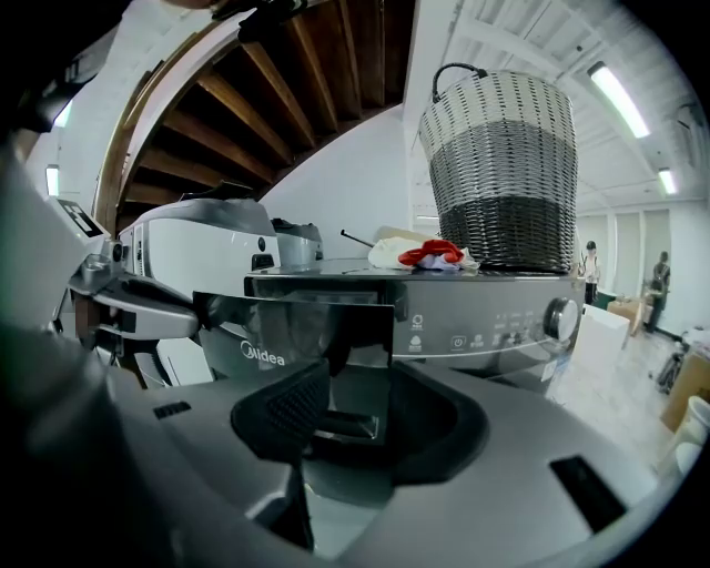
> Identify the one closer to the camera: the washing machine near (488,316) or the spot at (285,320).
The spot at (285,320)
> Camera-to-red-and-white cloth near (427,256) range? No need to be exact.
About 9 inches
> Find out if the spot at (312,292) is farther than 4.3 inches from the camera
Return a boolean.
True
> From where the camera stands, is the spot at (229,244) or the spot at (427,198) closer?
The spot at (229,244)
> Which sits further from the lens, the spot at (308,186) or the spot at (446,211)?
The spot at (308,186)
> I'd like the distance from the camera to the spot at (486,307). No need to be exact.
About 7 inches
